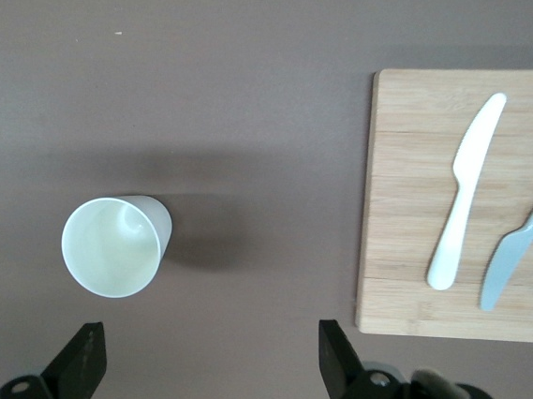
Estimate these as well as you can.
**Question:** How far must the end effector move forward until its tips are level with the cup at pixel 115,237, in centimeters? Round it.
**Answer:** 17 cm forward.

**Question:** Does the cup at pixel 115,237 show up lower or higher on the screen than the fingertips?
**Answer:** Higher.

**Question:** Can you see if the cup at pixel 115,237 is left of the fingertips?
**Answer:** yes

